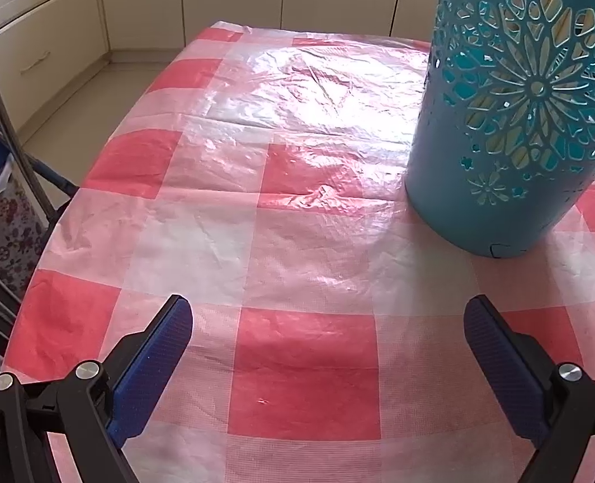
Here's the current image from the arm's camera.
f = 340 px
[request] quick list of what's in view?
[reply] Teal basket, checked tablecloth, gripper fingers, cabinets
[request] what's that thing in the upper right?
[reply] It's a teal basket with flower-shaped cutouts.
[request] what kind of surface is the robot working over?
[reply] A table covered with a shiny red-and-white checked cloth.
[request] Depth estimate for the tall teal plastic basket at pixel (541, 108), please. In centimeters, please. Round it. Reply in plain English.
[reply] 9 centimetres from the camera.
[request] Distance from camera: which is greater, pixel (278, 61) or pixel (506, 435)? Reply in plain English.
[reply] Probably pixel (278, 61).
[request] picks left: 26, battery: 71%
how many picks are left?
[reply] There are 26 picks left.
